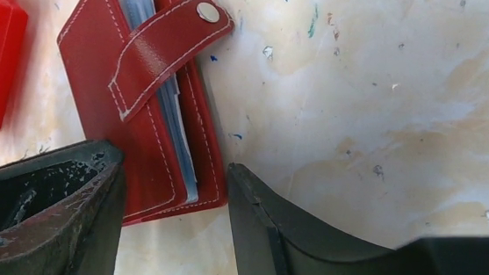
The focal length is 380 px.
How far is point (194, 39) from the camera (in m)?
0.147
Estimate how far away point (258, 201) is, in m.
0.103
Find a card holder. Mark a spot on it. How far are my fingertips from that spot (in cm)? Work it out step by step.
Where the fingertips would meet: pixel (177, 171), depth ≈ 14.9 cm
Card holder: pixel (121, 62), depth ≈ 16.0 cm
Ahead = object depth − fingertip depth = 16.0 − 14.9 = 1.1 cm
Right of the fingertips ≈ -2.4 cm
Down from the fingertips ≈ -4.4 cm
Distance = √(ahead² + right² + down²) = √(1.1² + (-2.4)² + (-4.4)²) = 5.1 cm
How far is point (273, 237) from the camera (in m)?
0.081
